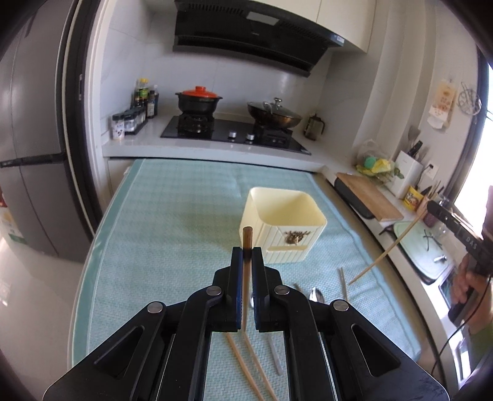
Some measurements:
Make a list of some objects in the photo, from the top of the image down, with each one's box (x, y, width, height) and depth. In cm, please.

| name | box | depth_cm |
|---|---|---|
| black pot with orange lid | [176, 86, 47, 29] | 79.1 |
| black gas stove | [161, 114, 150, 41] | 85.0 |
| glass kettle | [304, 114, 21, 27] | 120.4 |
| wooden cutting board | [336, 172, 68, 49] | 72.1 |
| cream plastic container | [239, 187, 88, 77] | 48.2 |
| metal spoon | [308, 287, 17, 17] | 34.7 |
| metal spoon | [249, 294, 35, 81] | 23.7 |

